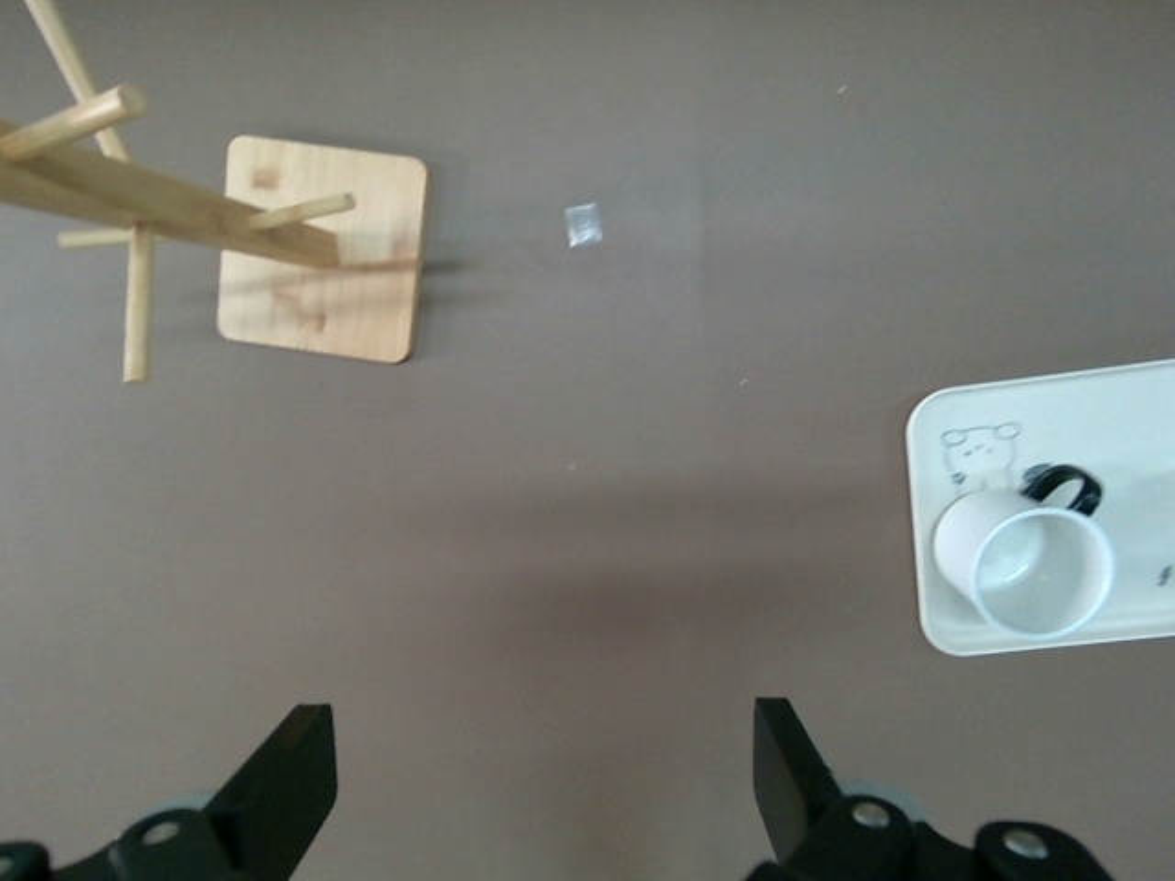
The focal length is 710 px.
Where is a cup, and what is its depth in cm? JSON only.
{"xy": [1030, 560], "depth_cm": 56.5}
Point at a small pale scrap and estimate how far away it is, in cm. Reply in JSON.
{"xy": [584, 230], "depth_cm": 55.2}
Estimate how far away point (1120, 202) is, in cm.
52.0
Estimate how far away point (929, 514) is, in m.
0.56
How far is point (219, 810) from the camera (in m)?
0.12
